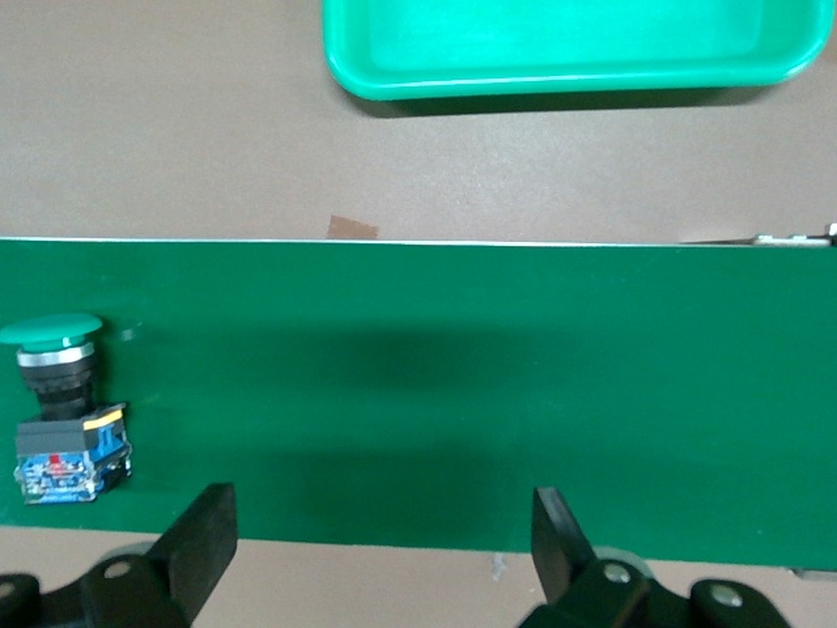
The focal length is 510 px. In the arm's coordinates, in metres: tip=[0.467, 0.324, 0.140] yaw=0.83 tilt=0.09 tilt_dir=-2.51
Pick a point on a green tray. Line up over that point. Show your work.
Green tray: pixel (385, 393)
Spot straight below the gripper: (411, 427)
Gap right in the picture ≈ -0.011 m
Gap up in the picture ≈ 0.017 m
Picture right, in the arm's axes = (cos(yaw), sin(yaw)) = (cos(0.83), sin(0.83)) = (0.675, 0.738)
Picture up, in the arm's axes = (-sin(yaw), cos(yaw)) = (-0.738, 0.675)
Move = gap right × picture right + gap up × picture up = -0.011 × (0.675, 0.738) + 0.017 × (-0.738, 0.675) = (-0.020, 0.003) m
New position = tip + move = (0.467, 0.324) + (-0.020, 0.003) = (0.447, 0.327) m
Length of the move = √((-0.020)² + 0.003²) = 0.02022 m
Lined up already (within 0.02 m)? 0.02022 ≥ 0.02, so no
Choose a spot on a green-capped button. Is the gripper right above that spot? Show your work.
Green-capped button: pixel (56, 332)
Spot straight below the gripper: (411, 427)
Gap right in the picture ≈ -0.155 m
Gap up in the picture ≈ 0.049 m
Picture right, in the arm's axes = (cos(yaw), sin(yaw)) = (cos(0.83), sin(0.83)) = (0.675, 0.738)
Picture up, in the arm's axes = (-sin(yaw), cos(yaw)) = (-0.738, 0.675)
Move = gap right × picture right + gap up × picture up = -0.155 × (0.675, 0.738) + 0.049 × (-0.738, 0.675) = (-0.141, -0.081) m
New position = tip + move = (0.467, 0.324) + (-0.141, -0.081) = (0.326, 0.243) m
Length of the move = √((-0.141)² + (-0.081)²) = 0.163 m
Lined up (within 0.02 m)? 0.163 ≥ 0.02, so no
